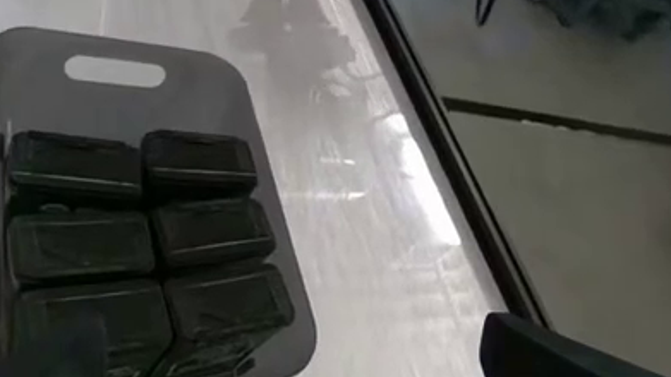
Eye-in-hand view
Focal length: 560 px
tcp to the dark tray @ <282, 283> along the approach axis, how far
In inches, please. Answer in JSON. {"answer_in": 5.7}
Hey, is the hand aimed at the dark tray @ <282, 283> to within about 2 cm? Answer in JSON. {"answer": false}
